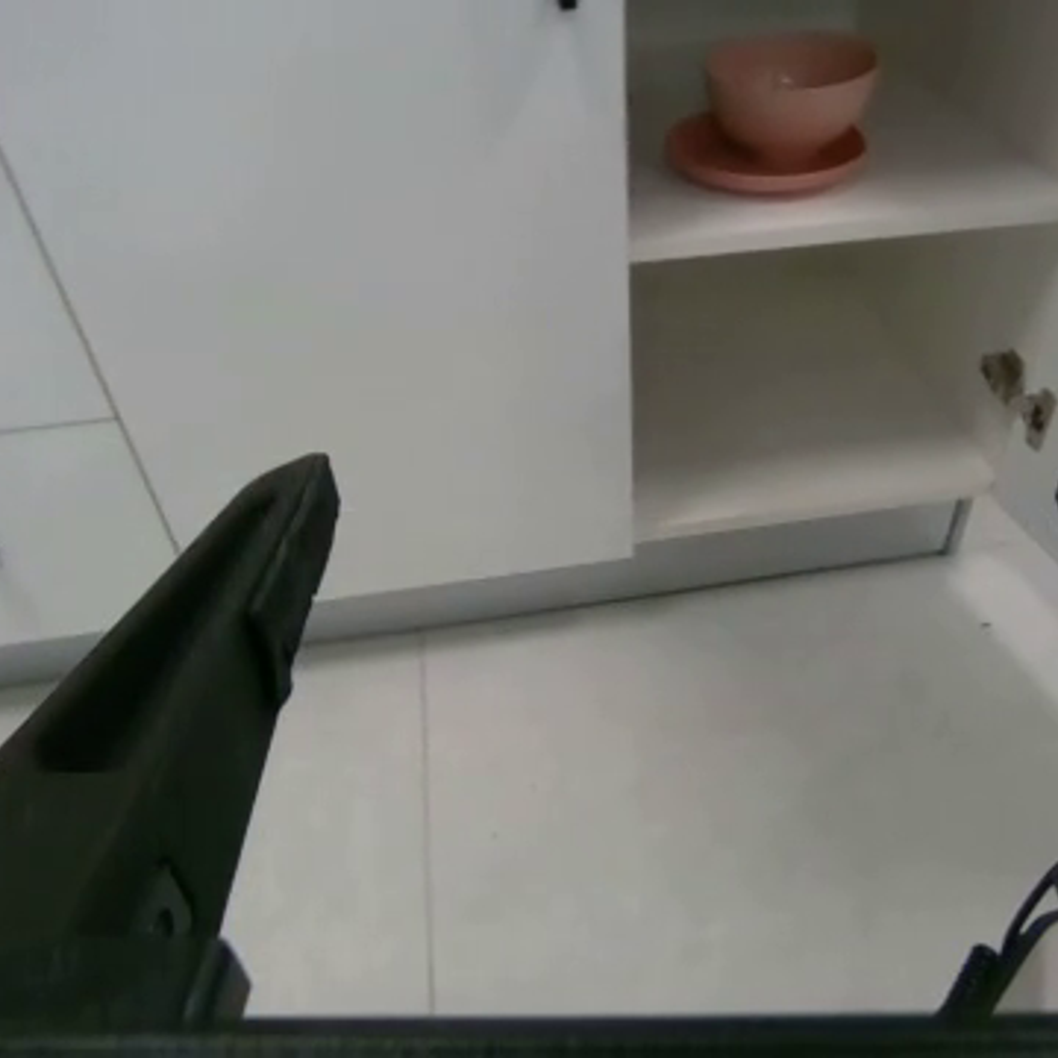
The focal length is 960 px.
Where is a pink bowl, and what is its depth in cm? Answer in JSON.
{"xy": [821, 63], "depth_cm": 83.0}
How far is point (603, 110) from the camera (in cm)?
62.7
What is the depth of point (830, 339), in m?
1.09
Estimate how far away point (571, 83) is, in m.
0.61
